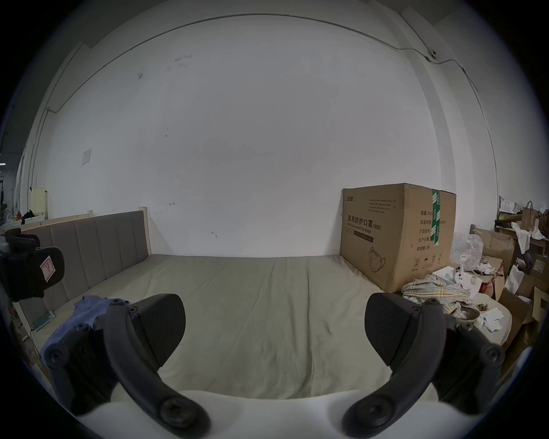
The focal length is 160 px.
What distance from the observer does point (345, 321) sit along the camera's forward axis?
44.8 centimetres

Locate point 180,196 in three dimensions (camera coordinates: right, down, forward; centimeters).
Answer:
(-67.8, -17.1, 103.9)

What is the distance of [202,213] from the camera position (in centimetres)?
106.8

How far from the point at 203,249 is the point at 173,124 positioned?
3.270ft

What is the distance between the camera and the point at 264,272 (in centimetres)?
87.3

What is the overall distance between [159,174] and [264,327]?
1217 millimetres

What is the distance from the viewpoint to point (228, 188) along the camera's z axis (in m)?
1.060

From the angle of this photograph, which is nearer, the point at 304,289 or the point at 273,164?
the point at 304,289

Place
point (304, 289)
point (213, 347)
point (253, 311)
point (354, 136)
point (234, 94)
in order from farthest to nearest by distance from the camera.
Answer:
point (354, 136) > point (234, 94) > point (304, 289) > point (253, 311) > point (213, 347)

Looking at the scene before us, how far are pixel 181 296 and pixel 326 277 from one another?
701 millimetres

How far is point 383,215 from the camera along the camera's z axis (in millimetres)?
665

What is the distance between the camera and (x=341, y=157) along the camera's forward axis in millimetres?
1076

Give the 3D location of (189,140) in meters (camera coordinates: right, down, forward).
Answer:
(-0.619, -0.577, 0.992)

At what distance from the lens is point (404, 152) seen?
1.089m

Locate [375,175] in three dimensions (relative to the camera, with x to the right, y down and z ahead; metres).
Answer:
(0.804, -0.350, 1.105)

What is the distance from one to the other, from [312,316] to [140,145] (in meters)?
1.628

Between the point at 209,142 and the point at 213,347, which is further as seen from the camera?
the point at 209,142

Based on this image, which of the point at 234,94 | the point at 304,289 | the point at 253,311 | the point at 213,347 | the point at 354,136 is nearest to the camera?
the point at 213,347

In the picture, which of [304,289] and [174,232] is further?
[174,232]

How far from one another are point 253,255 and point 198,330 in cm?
74.4

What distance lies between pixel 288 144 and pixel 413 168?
1.213 meters

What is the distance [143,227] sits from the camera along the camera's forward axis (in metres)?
0.984

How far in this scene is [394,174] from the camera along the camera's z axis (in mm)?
1111
